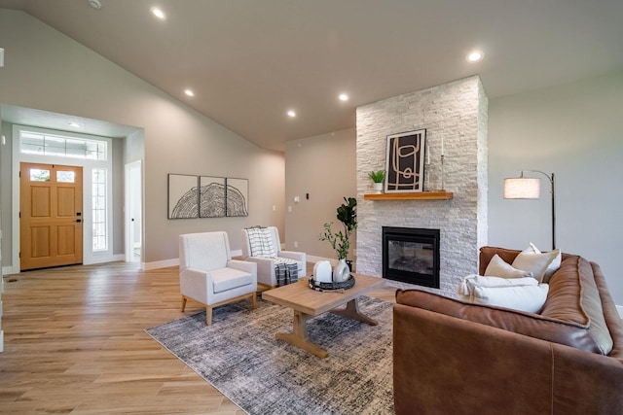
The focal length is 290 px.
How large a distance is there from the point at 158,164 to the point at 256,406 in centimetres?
497

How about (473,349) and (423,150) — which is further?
(423,150)

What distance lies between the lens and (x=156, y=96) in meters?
5.47

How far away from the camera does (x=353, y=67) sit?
3.79 m

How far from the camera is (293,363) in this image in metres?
2.26

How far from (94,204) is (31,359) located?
441cm

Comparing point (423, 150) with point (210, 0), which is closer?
point (210, 0)

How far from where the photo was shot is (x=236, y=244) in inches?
268

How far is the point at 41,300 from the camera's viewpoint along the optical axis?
3.67 m

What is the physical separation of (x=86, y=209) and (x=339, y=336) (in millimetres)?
5795

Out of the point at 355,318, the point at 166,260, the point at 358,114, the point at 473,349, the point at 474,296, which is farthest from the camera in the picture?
the point at 166,260

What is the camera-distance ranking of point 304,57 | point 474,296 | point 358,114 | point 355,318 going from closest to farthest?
point 474,296, point 355,318, point 304,57, point 358,114

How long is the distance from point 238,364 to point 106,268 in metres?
4.58

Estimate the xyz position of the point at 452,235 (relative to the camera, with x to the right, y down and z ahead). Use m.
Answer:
(1.85, 0.37, 3.79)

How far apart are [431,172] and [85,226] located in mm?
6499

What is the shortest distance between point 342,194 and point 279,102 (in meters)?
2.06

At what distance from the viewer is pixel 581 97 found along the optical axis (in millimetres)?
3434

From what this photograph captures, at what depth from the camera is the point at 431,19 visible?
2.88m

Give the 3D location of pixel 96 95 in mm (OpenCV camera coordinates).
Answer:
(-3571, -1862, 4797)

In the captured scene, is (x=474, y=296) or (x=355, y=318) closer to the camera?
(x=474, y=296)

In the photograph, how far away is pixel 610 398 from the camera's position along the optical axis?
904mm

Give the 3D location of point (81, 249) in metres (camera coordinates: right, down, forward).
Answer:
(-4.58, 0.83, 5.74)

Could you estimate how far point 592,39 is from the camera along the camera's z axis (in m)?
2.83
